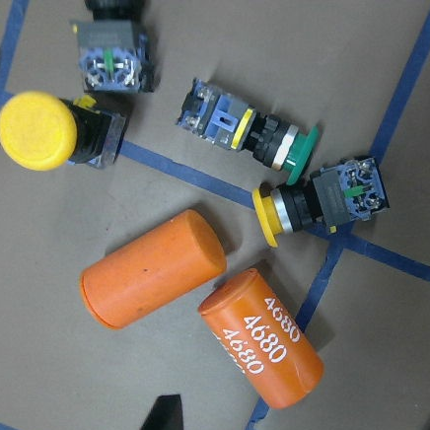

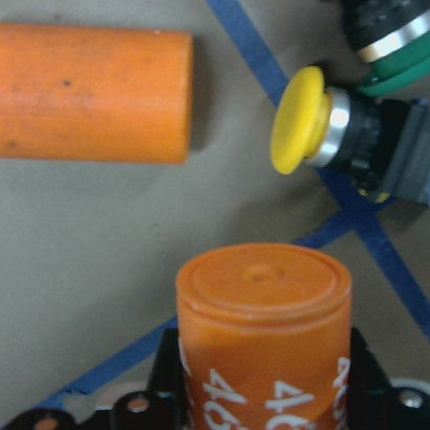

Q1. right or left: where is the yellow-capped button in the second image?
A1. right

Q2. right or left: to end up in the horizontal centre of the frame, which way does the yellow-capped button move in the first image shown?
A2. right

